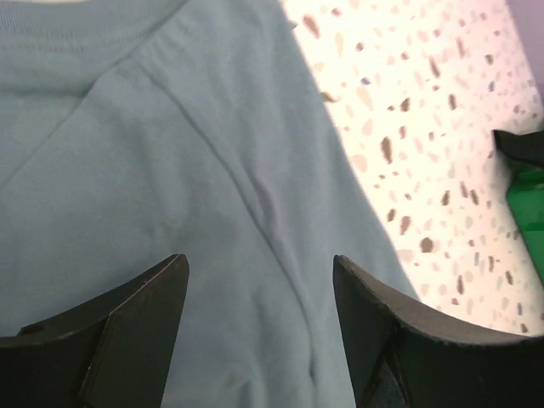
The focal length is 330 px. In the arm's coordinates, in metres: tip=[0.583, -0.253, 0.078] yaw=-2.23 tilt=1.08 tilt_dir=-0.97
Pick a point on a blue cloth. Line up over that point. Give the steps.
Blue cloth: pixel (167, 129)
Spot straight below the gripper: (210, 260)
Offset right in the image ≈ -0.031 m
Offset up in the image ≈ 0.076 m
Image right, in the arm's axes = (cos(yaw), sin(yaw)) = (cos(-2.23), sin(-2.23)) = (-0.612, -0.790)
Image up, in the arm's axes = (-sin(yaw), cos(yaw)) = (0.790, -0.612)
Move = offset right × image right + offset up × image up = -0.031 × (-0.612, -0.790) + 0.076 × (0.790, -0.612) = (0.079, -0.022) m
Goal = tip + move = (0.583, -0.253) + (0.079, -0.022) = (0.662, -0.275) m
Distance to move = √(0.079² + (-0.022)²) = 0.082 m
Lined up before the move (within 0.02 m)? 0.082 ≥ 0.02, so no
